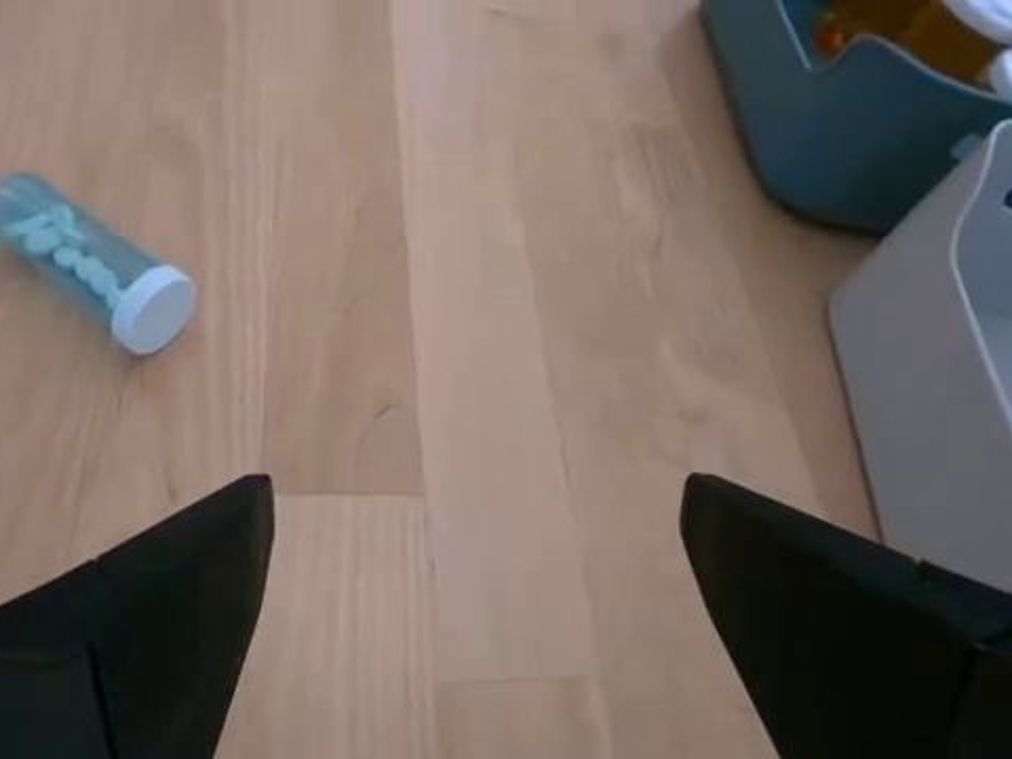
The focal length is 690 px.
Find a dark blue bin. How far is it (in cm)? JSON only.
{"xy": [859, 125], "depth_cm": 25.6}
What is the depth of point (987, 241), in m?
0.262
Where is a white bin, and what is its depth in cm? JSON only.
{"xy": [958, 306], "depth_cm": 21.3}
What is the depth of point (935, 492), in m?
0.210
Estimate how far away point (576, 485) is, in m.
0.215
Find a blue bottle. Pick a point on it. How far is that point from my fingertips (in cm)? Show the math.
Where the fingertips would meet: pixel (475, 500), depth ≈ 10.9 cm
Blue bottle: pixel (133, 292), depth ≈ 18.4 cm
Ahead = object depth - fingertip depth = 18.4 - 10.9 = 7.5 cm
Right of the fingertips ≈ -8.5 cm
Down from the fingertips ≈ -4.3 cm
Distance = sqrt(ahead^2 + right^2 + down^2) = sqrt(7.5^2 + (-8.5)^2 + (-4.3)^2) = 12.1 cm
